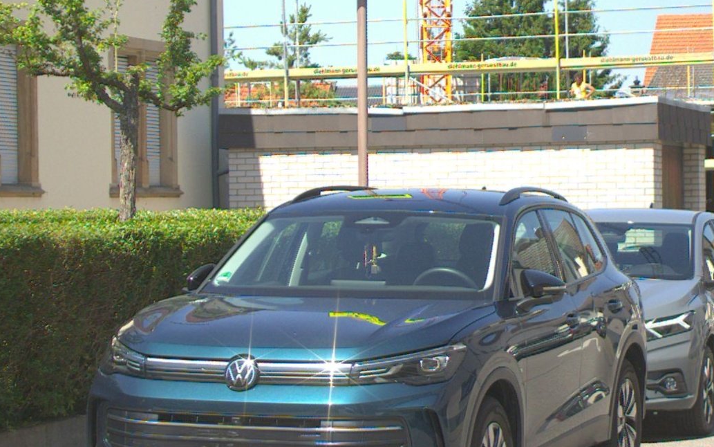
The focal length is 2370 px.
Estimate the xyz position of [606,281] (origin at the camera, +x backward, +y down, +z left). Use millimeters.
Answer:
(-12860, 316, -1356)

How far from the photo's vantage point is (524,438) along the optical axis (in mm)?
11074

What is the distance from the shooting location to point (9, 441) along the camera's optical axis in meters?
12.7

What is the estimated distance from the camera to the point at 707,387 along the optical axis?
605 inches

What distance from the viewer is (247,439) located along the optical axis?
33.7 ft

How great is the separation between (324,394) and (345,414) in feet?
0.62

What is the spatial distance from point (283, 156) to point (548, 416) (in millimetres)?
21216

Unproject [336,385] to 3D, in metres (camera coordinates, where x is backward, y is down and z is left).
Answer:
(-9.93, 0.68, 0.09)

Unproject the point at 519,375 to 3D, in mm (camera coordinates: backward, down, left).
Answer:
(-10943, 697, -752)

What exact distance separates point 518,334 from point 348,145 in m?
21.2

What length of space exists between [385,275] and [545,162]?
19.8m

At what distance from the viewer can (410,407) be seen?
10.1m

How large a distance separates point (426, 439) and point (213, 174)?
2330 cm

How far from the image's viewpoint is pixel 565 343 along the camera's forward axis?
37.5 feet

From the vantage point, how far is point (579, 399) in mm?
11732

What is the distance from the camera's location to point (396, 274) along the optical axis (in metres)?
13.8

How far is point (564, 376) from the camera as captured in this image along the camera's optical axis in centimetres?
1157
